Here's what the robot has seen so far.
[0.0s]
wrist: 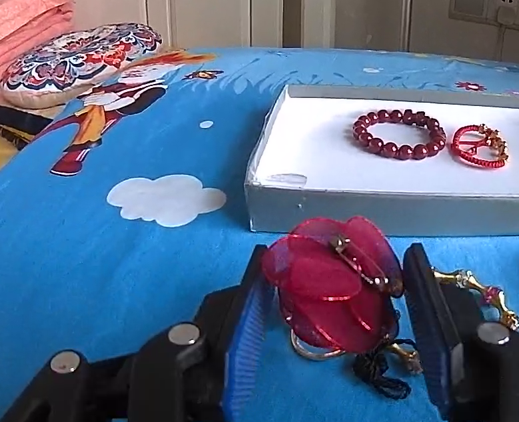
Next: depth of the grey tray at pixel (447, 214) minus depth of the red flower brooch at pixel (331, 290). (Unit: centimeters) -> Taking the red flower brooch at pixel (331, 290) as the reference, the grey tray at pixel (447, 214) is farther away by 11.5 cm.
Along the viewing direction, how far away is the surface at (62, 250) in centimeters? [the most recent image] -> From the lens, the surface at (62, 250) is about 24.2 cm away.
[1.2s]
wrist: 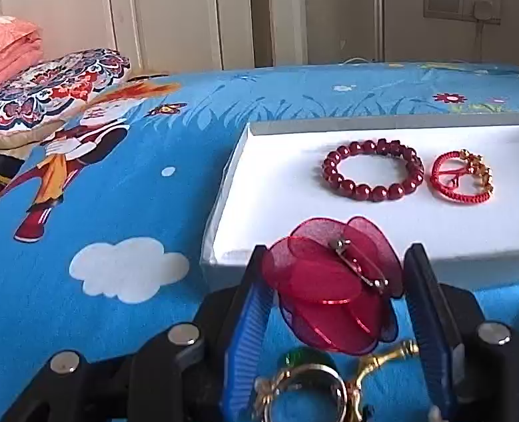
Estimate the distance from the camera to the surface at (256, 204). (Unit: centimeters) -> Seen from the camera, the surface at (256, 204) lies at a depth of 29.1 cm.
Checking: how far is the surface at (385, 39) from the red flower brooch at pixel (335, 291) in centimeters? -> Between the surface at (385, 39) and the red flower brooch at pixel (335, 291), the distance is 86.2 cm.
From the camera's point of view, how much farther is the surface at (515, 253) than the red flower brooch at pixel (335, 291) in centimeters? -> The surface at (515, 253) sits deeper in the scene than the red flower brooch at pixel (335, 291), by 8.4 cm.
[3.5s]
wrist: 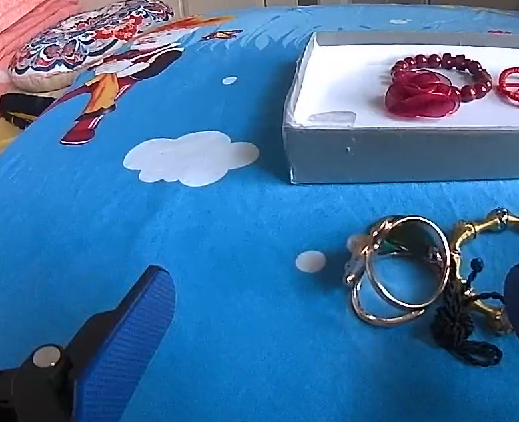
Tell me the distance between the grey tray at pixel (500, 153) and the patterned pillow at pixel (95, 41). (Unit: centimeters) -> From the grey tray at pixel (500, 153) to the patterned pillow at pixel (95, 41) it is 68.5 cm.
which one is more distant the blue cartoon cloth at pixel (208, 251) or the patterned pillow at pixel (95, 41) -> Of the two, the blue cartoon cloth at pixel (208, 251) and the patterned pillow at pixel (95, 41), the farther is the patterned pillow.
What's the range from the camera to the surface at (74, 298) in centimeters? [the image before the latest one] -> The camera sees the surface at (74, 298) at a depth of 24.2 cm.
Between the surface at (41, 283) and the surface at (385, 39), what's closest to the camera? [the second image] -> Of the two, the surface at (41, 283) and the surface at (385, 39), the one nearest the camera is the surface at (41, 283).
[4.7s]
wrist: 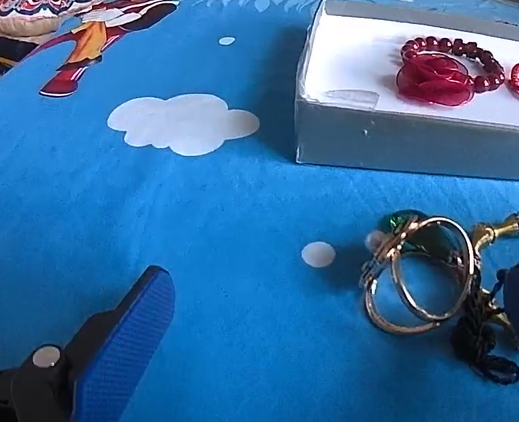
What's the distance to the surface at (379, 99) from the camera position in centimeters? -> The estimated depth of the surface at (379, 99) from the camera is 22.9 cm.
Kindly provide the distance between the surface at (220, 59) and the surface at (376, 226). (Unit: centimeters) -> The distance separating the surface at (220, 59) and the surface at (376, 226) is roughly 18.2 cm.
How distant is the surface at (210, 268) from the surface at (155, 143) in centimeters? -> The real-world distance between the surface at (155, 143) and the surface at (210, 268) is approximately 8.7 cm.
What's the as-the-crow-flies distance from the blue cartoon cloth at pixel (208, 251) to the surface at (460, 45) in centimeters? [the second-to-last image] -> As the crow flies, the blue cartoon cloth at pixel (208, 251) to the surface at (460, 45) is 27.0 cm.
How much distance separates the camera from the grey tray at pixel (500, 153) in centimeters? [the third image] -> The distance from the camera to the grey tray at pixel (500, 153) is 17.5 cm.
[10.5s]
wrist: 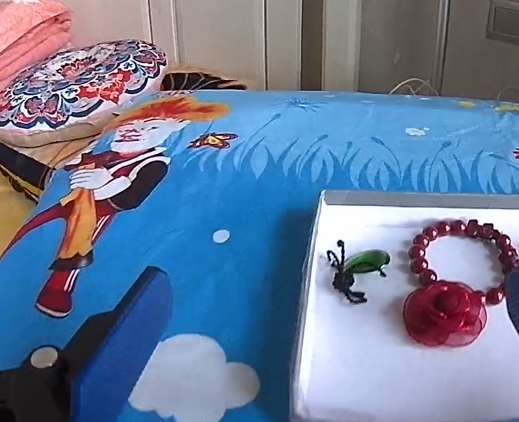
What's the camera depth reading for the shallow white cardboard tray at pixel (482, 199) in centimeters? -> Along the camera's viewing axis, the shallow white cardboard tray at pixel (482, 199) is 26.6 cm out.
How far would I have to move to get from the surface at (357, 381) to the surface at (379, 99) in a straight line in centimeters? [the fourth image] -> The surface at (379, 99) lies at a distance from the surface at (357, 381) of about 16.9 cm.
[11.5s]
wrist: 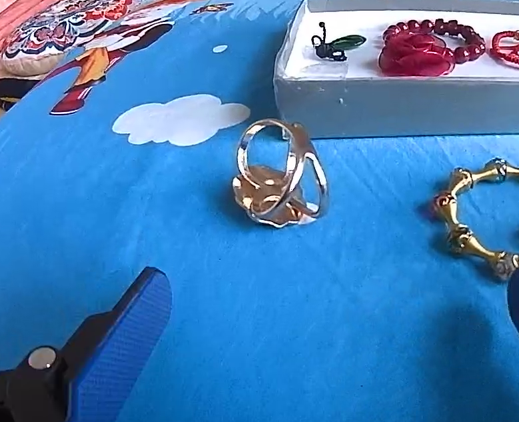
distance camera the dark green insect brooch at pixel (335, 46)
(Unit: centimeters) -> Relative to the camera, the dark green insect brooch at pixel (335, 46) sits at a depth of 27.3 cm.
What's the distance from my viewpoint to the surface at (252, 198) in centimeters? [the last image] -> The depth of the surface at (252, 198) is 15.3 cm.
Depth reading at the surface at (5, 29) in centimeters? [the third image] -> As far as I can tell, the surface at (5, 29) is 85.0 cm from the camera.
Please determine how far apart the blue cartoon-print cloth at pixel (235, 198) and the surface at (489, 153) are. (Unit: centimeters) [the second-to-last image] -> The distance of the blue cartoon-print cloth at pixel (235, 198) from the surface at (489, 153) is about 25.5 cm.
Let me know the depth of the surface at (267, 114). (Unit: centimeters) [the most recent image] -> The distance from the camera to the surface at (267, 114) comes out to 22.9 cm.
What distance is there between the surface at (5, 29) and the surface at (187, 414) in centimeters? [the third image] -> Going straight from the surface at (5, 29) to the surface at (187, 414) covers 110.2 cm.
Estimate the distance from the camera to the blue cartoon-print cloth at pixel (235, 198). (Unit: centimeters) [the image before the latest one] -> The distance between the lens and the blue cartoon-print cloth at pixel (235, 198) is 34.1 cm.
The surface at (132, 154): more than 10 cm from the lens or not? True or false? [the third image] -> true
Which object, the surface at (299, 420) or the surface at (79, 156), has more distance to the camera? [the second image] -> Between the surface at (79, 156) and the surface at (299, 420), the one that lies farther from the camera is the surface at (79, 156).
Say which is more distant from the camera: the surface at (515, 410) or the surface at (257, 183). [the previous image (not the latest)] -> Given the surface at (515, 410) and the surface at (257, 183), the farther one from the lens is the surface at (257, 183).
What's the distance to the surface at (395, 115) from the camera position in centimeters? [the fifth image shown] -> Along the camera's viewing axis, the surface at (395, 115) is 43.5 cm out.
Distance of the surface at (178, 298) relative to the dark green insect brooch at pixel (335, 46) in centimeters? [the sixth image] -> The 3D distance between the dark green insect brooch at pixel (335, 46) and the surface at (178, 298) comes to 21.4 cm.
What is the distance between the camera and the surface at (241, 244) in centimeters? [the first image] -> Seen from the camera, the surface at (241, 244) lies at a depth of 23.8 cm.
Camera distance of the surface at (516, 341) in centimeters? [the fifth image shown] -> The camera is separated from the surface at (516, 341) by 20.0 cm.
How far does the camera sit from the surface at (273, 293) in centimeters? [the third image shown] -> The photo places the surface at (273, 293) at a depth of 16.0 cm.
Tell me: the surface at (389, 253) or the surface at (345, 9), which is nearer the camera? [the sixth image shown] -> Weighing the surface at (389, 253) against the surface at (345, 9) for camera distance, the nearer is the surface at (389, 253).
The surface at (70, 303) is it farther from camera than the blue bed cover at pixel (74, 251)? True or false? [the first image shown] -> false
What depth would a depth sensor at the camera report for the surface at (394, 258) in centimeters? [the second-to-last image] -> The camera depth at the surface at (394, 258) is 26.2 cm.
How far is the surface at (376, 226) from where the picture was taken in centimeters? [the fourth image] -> The surface at (376, 226) is at a depth of 16.1 cm.
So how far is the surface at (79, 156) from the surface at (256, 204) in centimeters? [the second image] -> Between the surface at (79, 156) and the surface at (256, 204), the distance is 22.2 cm.
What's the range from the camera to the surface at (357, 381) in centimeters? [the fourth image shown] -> The distance from the camera to the surface at (357, 381) is 11.6 cm.
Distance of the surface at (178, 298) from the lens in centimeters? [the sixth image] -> The distance from the camera to the surface at (178, 298) comes out to 14.1 cm.
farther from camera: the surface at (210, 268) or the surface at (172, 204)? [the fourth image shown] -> Comparing the surface at (172, 204) and the surface at (210, 268), the more distant object is the surface at (172, 204).
